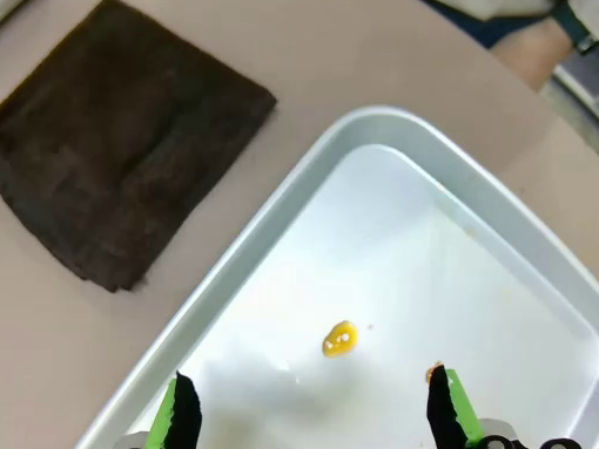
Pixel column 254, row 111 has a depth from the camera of 266 mm.
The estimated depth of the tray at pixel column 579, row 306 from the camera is 275 mm.
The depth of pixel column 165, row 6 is 290 mm.
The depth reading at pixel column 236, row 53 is 288 mm.
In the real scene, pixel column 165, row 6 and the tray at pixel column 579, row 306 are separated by 391 mm, point to point.
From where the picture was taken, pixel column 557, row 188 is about 303 mm away.
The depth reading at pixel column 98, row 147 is 244 mm.
